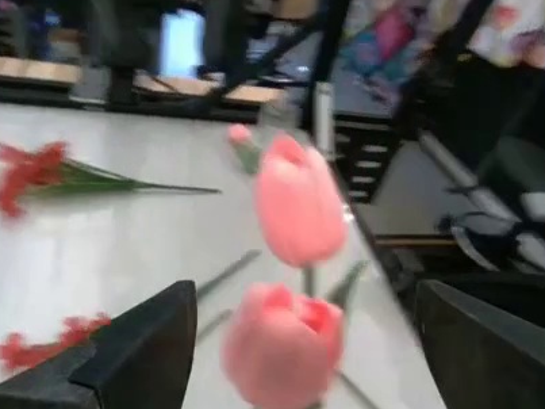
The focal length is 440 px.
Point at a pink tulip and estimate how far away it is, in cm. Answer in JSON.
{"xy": [299, 206], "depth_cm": 15.4}
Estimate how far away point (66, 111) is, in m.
0.744
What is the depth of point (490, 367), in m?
0.076
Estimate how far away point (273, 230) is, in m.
0.157
